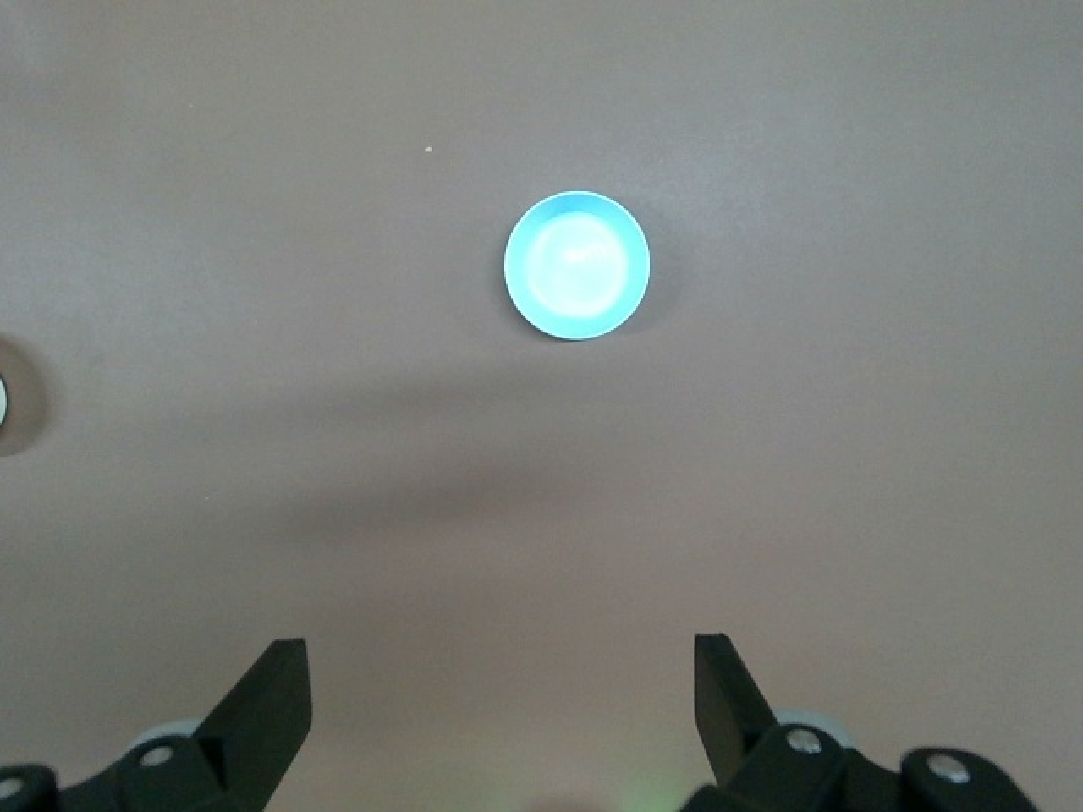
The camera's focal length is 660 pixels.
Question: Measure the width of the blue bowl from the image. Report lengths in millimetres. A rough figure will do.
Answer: The blue bowl is roughly 126 millimetres across.

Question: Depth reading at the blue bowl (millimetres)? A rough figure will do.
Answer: Seen from the camera, the blue bowl lies at a depth of 577 millimetres.

